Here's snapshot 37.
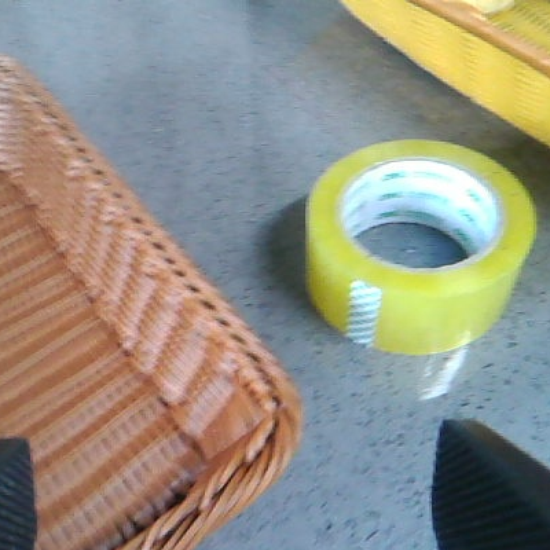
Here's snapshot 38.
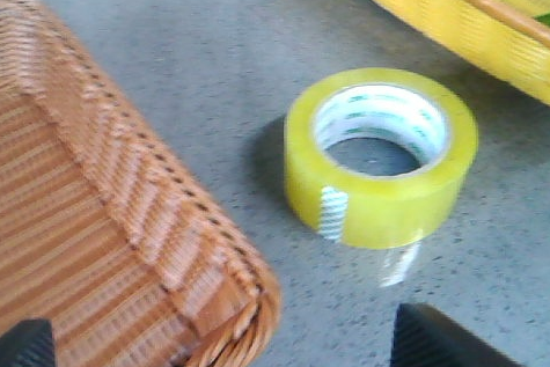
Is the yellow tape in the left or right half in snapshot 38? right
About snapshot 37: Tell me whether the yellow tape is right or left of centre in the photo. right
